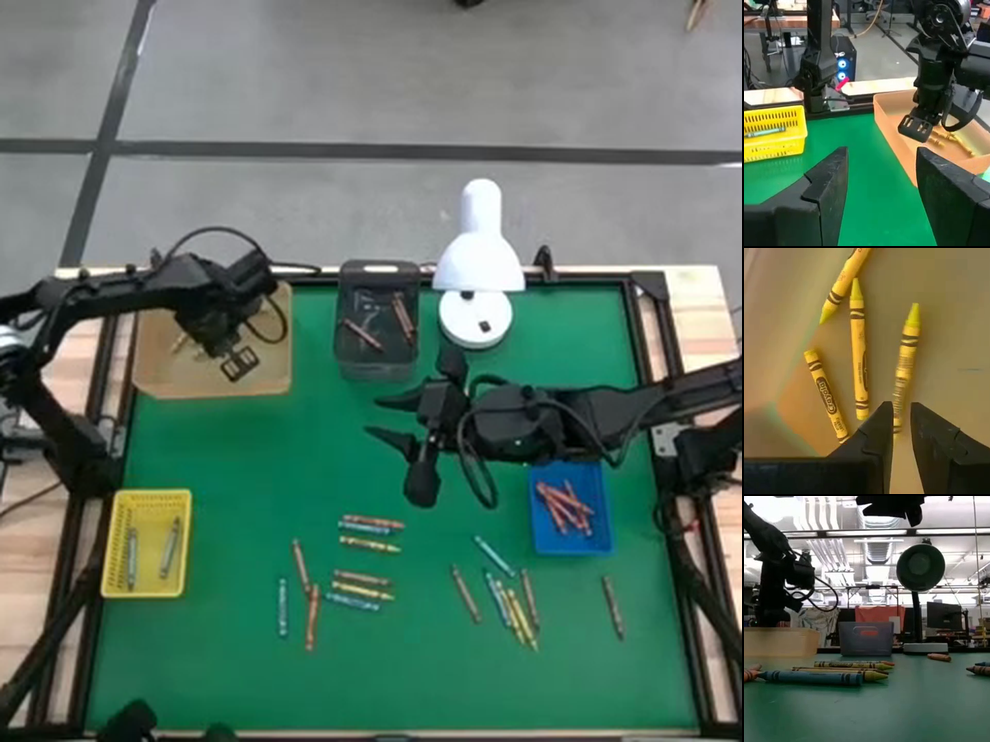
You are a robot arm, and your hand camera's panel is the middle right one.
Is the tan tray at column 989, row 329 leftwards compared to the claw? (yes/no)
No
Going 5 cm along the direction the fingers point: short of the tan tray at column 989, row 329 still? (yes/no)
No
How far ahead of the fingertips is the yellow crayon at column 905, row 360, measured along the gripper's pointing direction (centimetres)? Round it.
About 3 cm.
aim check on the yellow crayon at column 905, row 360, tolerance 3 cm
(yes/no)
Yes
